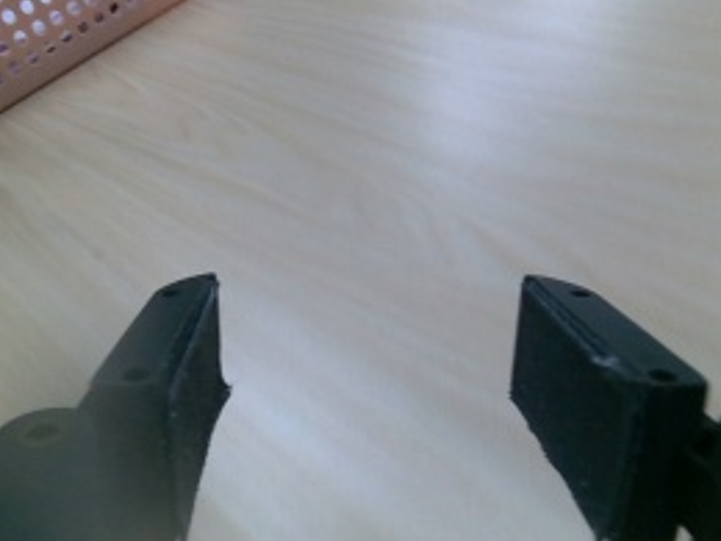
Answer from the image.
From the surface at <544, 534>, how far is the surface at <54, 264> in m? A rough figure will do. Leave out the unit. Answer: 0.25
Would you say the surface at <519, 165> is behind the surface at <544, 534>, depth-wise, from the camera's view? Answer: Yes.
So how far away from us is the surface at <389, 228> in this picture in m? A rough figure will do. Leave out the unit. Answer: 0.27
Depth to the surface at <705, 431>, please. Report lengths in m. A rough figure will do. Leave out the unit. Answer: 0.07
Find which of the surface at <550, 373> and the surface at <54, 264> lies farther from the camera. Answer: surface at <54, 264>
